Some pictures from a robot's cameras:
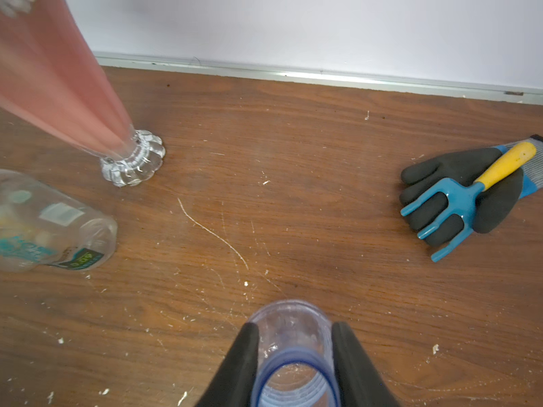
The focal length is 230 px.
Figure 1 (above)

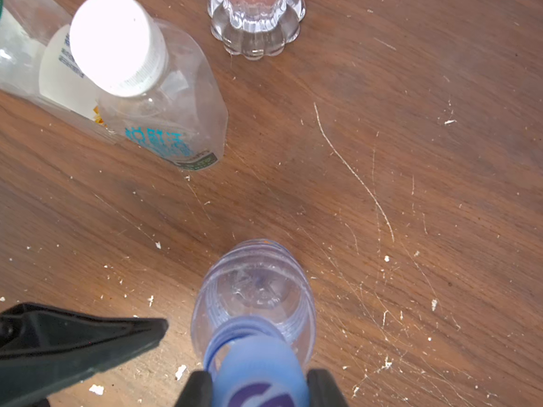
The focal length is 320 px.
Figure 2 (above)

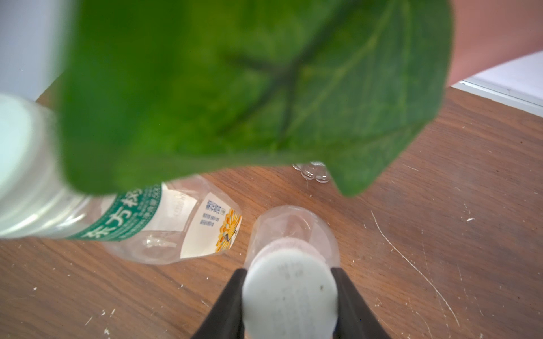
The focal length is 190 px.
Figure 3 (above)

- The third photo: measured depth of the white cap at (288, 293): 7.5 centimeters.
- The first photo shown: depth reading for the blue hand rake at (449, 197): 27.8 centimeters.
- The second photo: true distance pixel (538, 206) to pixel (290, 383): 35.4 centimeters.
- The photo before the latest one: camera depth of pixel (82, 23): 14.5 centimeters.
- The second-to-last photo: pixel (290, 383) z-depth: 8.5 centimeters.
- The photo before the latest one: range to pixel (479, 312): 31.7 centimeters.
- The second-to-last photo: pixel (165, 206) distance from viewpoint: 30.2 centimeters.
